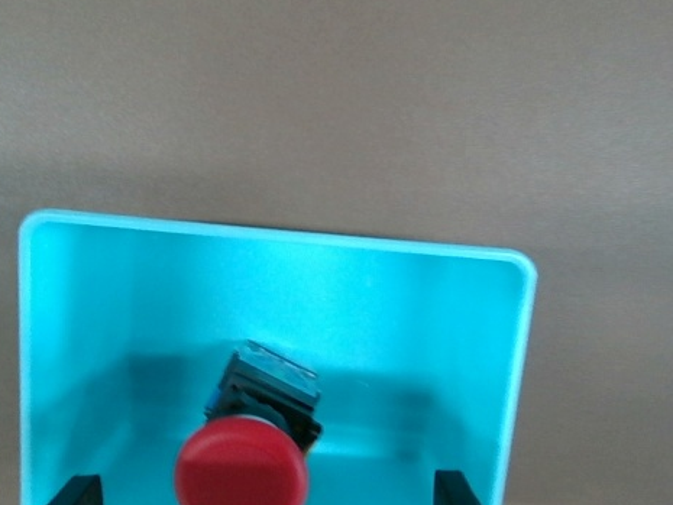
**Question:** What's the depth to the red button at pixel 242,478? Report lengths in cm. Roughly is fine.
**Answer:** 15 cm.

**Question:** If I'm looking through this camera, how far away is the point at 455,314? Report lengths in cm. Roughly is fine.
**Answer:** 22 cm.

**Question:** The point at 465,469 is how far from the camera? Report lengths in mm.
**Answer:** 191 mm.

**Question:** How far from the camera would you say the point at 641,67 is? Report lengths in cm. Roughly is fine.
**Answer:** 22 cm.

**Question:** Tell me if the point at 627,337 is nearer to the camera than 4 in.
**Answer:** Nope.

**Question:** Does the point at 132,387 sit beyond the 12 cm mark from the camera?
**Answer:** Yep.

